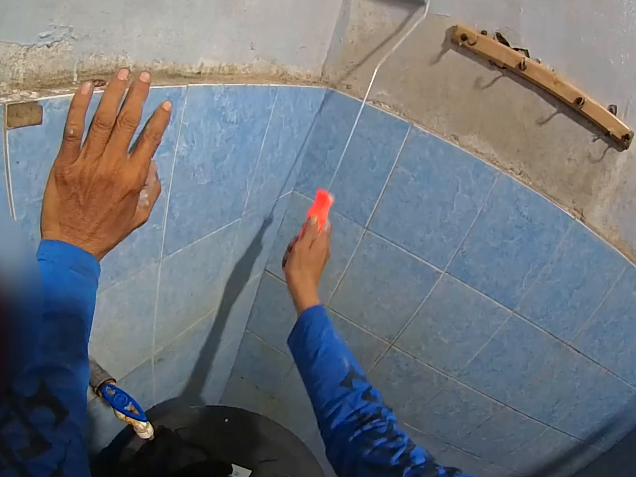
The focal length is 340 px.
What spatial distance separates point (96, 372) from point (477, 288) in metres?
0.716

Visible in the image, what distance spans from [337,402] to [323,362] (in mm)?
60

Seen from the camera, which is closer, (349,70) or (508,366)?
(349,70)

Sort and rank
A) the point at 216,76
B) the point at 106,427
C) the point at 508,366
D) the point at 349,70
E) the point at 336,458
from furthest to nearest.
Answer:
the point at 508,366 > the point at 349,70 > the point at 106,427 > the point at 216,76 > the point at 336,458

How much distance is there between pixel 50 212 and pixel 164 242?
21.4 cm

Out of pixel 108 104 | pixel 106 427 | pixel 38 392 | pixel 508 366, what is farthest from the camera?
pixel 508 366

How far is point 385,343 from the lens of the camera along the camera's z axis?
831mm

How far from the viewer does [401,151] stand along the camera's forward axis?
25.27 inches

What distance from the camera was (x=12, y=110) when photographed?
15.0 centimetres

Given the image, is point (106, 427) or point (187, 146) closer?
point (187, 146)

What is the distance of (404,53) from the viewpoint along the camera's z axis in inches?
22.32

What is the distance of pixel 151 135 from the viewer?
0.856 feet

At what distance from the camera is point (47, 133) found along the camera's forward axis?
0.625 feet

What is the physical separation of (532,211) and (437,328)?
343 mm

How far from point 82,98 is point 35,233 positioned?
0.428 feet

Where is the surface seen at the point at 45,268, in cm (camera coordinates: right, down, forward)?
(-20.5, 2.8, 19.4)

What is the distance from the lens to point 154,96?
28.1cm

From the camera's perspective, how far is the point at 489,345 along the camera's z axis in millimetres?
708

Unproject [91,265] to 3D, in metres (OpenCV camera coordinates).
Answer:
(-0.191, 0.027, 0.239)

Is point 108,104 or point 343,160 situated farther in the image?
point 343,160

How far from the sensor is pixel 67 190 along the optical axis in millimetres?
216

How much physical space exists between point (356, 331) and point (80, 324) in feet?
2.413

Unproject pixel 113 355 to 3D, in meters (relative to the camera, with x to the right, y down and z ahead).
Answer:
(-0.309, 0.191, 0.430)
